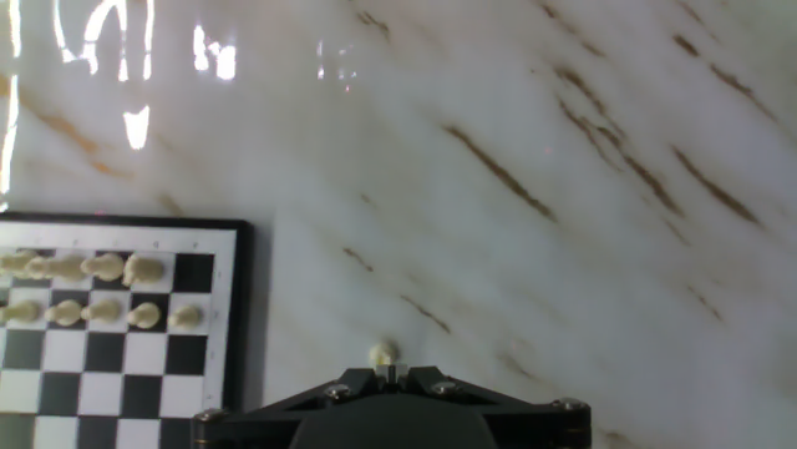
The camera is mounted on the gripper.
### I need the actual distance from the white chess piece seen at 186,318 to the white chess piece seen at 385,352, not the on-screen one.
about 11.4 centimetres

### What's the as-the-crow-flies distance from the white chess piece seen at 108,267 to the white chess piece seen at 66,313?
about 3.4 centimetres

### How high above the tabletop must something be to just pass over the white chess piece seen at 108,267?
about 2.9 centimetres

